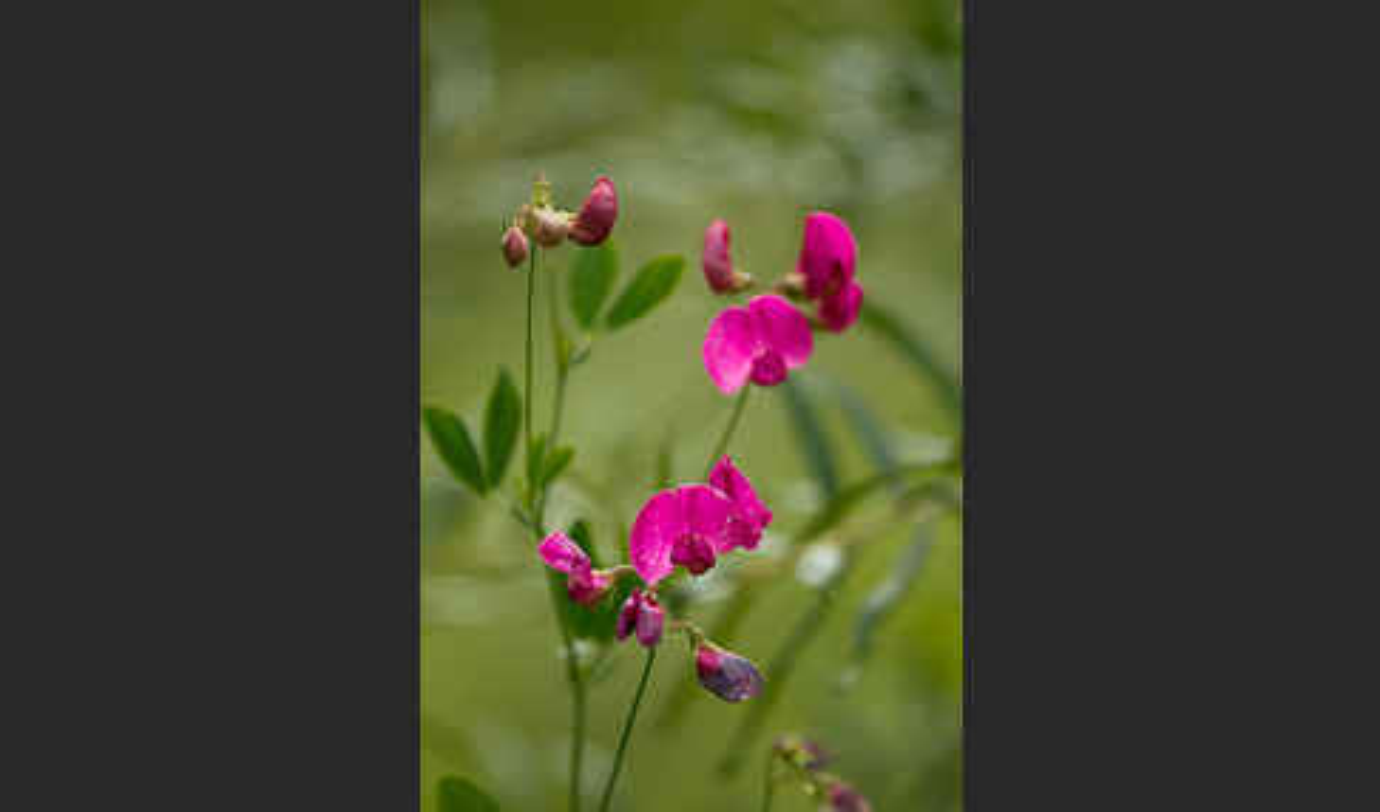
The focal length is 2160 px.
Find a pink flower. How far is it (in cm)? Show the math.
Position in the image: (830, 271)
Opposite edges: (819, 211), (841, 330)
Apparent size = √((841 - 819)² + (330 - 211)²) = 121 px
True size ≈ 2.0 cm
Distance = focal length × true size / apparent size = 2160 × 2.0 / 121 = 35.7 cm
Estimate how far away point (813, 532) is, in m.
0.41
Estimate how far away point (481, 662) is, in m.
0.40
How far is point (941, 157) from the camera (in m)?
0.47
